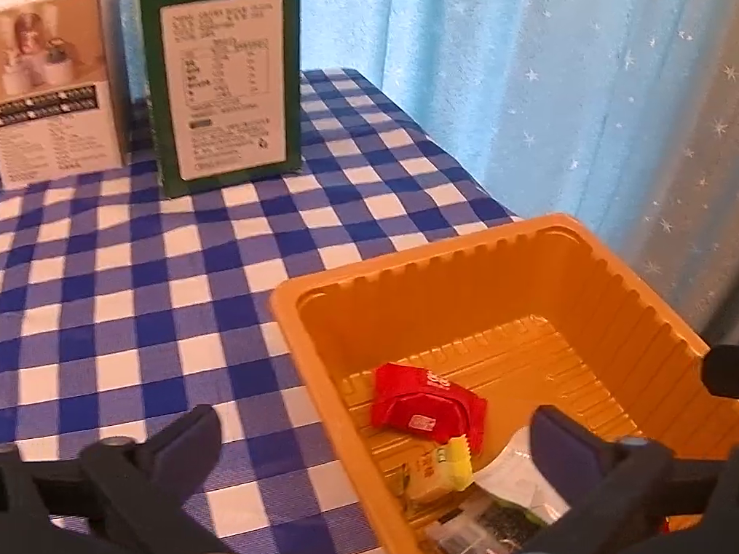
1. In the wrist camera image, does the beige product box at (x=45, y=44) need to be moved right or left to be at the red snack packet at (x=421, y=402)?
Right
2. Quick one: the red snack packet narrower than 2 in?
Yes
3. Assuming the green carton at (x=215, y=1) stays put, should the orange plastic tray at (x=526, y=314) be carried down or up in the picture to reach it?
Up
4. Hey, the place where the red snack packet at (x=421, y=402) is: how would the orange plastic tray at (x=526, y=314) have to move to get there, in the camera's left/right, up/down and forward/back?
Left 3.2 in, down 1.6 in, back 3.4 in
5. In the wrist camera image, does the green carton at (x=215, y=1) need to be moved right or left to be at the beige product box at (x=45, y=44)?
Left
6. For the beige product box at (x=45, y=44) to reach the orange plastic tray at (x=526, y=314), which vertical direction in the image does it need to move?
Down
